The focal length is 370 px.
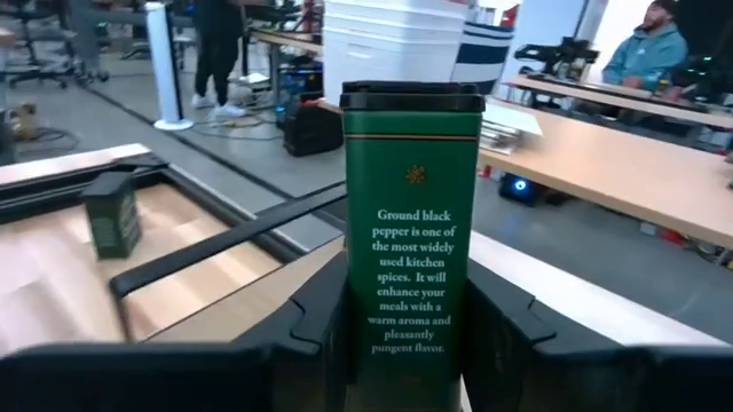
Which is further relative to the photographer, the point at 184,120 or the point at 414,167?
the point at 184,120

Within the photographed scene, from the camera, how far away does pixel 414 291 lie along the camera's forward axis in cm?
8.1

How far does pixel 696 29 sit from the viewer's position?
2512 millimetres

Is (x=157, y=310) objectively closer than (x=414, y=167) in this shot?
No

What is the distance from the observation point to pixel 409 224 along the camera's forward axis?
0.078 meters

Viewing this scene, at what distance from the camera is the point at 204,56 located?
3.400m

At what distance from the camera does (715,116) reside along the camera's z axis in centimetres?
201.4

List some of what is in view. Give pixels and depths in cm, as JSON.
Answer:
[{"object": "dark green pepper tin", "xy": [414, 223], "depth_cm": 7.8}]

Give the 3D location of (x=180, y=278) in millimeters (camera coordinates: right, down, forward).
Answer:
(-197, 81, 395)

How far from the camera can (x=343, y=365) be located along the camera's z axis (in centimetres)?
7.5

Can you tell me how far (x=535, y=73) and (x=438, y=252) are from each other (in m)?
3.084

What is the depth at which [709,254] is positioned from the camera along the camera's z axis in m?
2.152

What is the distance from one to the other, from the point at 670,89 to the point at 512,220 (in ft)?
4.402

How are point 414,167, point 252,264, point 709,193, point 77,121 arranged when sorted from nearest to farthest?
1. point 414,167
2. point 252,264
3. point 709,193
4. point 77,121

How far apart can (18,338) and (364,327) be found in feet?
1.236

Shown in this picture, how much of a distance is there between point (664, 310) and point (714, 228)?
4.245 ft

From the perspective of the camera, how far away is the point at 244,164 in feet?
8.491

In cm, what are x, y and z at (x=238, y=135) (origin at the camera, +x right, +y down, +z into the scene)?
(-103.6, -55.2, 305.3)
